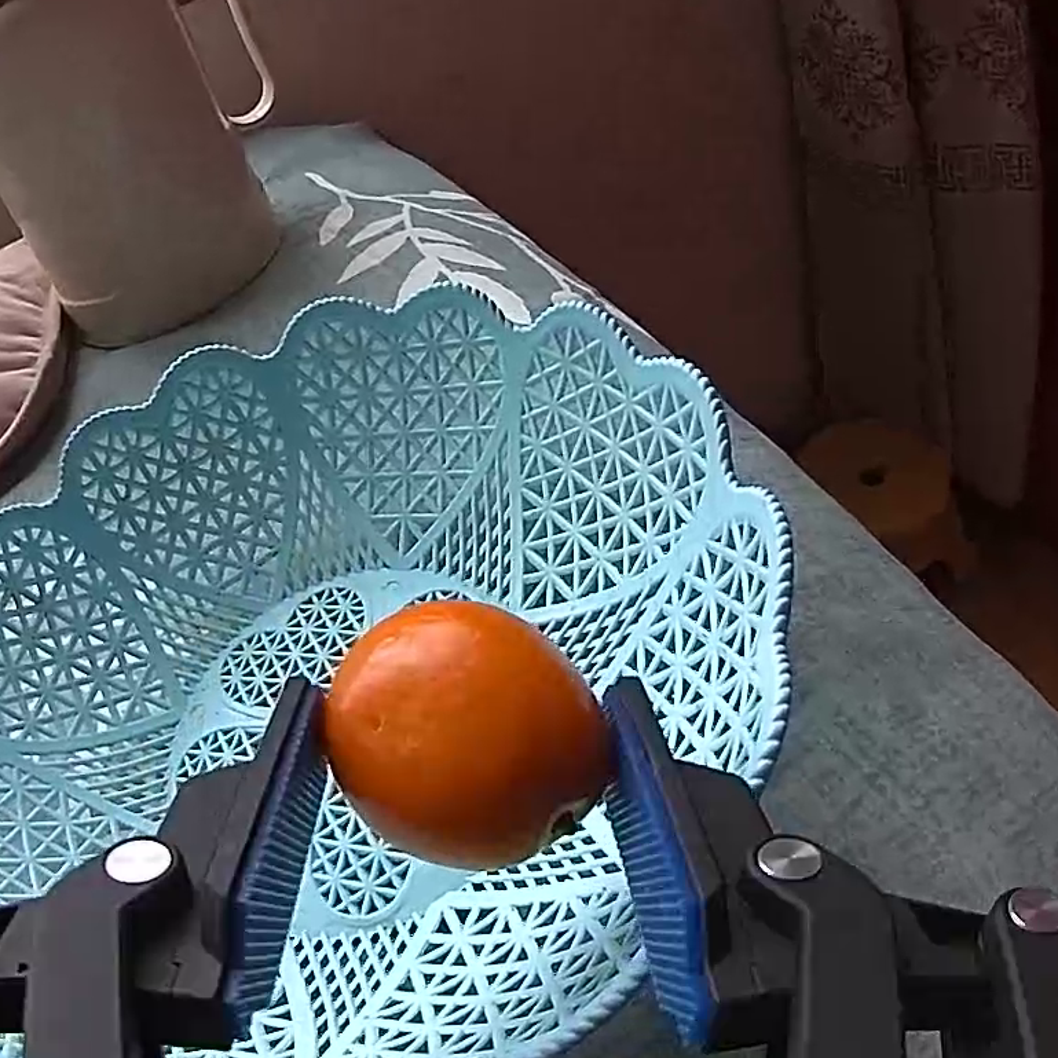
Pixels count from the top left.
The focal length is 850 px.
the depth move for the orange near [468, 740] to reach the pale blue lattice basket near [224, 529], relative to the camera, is farther
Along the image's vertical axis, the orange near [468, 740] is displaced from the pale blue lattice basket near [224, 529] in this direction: down.
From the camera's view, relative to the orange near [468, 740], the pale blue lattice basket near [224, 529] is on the left.
